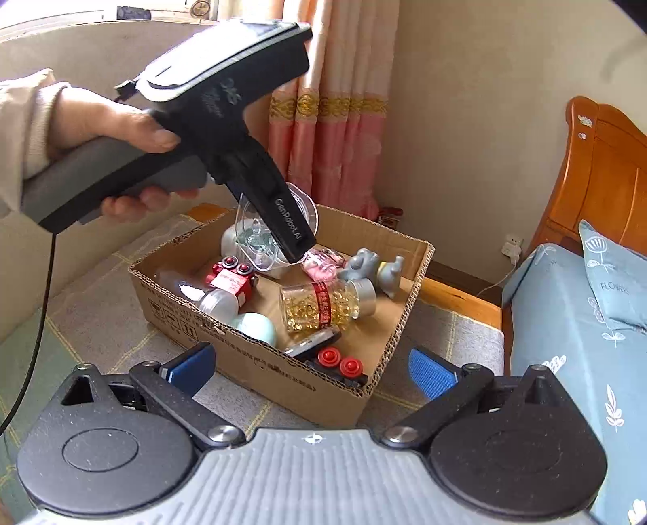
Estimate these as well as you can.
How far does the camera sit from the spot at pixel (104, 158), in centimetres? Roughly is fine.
12

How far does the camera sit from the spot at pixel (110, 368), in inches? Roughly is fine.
10

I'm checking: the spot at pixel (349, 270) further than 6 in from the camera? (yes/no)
yes

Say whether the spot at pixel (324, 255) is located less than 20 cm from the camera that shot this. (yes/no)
no

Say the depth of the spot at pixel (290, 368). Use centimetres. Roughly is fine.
20

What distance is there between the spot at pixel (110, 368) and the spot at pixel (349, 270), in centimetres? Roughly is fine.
29

